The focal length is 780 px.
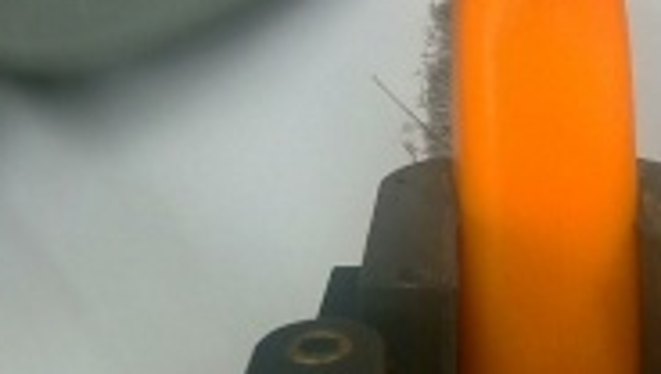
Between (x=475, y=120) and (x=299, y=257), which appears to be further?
(x=299, y=257)

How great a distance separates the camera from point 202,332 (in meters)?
0.251

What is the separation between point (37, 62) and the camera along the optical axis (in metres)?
0.282

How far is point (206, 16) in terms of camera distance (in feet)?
0.900

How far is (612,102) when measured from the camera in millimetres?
76

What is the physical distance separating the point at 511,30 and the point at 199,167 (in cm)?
20.8

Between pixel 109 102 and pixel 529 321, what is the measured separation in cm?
25.0

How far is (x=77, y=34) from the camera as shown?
0.320m

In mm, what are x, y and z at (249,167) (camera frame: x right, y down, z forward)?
(-25, -6, 268)

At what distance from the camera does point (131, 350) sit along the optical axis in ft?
0.851

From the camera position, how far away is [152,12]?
1.017ft

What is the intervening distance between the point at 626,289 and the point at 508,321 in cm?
1.3

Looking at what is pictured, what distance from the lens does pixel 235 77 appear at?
28.5 centimetres

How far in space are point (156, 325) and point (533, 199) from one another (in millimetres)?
202

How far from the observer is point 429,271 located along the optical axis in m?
0.075

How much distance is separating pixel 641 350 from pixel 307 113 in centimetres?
19.5

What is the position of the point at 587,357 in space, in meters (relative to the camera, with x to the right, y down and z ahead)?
(0.028, 0.018, 0.080)

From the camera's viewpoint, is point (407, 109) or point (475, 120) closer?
point (475, 120)

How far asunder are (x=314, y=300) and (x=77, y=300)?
87 mm

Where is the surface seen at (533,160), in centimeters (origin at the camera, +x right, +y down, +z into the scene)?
(2.0, -0.3, 7.6)
